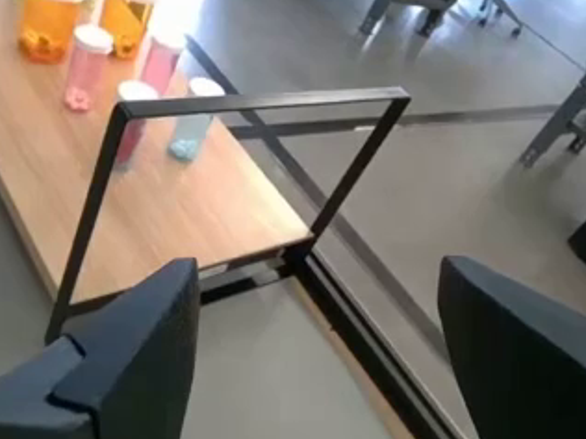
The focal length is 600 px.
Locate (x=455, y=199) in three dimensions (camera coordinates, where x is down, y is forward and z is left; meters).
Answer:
(-0.084, 2.430, -0.645)

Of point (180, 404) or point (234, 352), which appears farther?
point (234, 352)

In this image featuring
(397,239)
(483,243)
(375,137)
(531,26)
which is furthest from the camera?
(531,26)

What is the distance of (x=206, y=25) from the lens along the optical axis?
265.6 centimetres

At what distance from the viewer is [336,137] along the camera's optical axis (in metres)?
2.399

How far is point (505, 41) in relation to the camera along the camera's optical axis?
425.6cm

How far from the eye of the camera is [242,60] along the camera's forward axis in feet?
8.320

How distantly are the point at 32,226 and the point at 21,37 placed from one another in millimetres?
199

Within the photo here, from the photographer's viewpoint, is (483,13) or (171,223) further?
(483,13)

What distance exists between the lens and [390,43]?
3359 mm

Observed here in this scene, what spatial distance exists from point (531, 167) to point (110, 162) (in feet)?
9.709

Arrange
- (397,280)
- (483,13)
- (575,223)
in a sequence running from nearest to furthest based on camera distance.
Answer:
1. (397,280)
2. (575,223)
3. (483,13)

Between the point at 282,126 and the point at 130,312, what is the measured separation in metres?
2.250

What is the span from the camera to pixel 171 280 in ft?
0.312

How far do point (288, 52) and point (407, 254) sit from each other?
122.1 cm

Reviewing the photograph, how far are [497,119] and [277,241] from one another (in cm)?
301.6

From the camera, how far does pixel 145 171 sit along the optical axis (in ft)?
1.415

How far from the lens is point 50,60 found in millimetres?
471

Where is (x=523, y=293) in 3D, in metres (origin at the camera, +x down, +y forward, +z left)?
(0.011, 0.090, -0.034)

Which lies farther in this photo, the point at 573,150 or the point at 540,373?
the point at 573,150

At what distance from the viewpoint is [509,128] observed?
3.169 m

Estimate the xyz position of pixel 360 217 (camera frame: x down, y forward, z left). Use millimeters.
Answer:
(-9, 2082, -230)

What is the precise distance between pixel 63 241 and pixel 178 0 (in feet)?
8.538
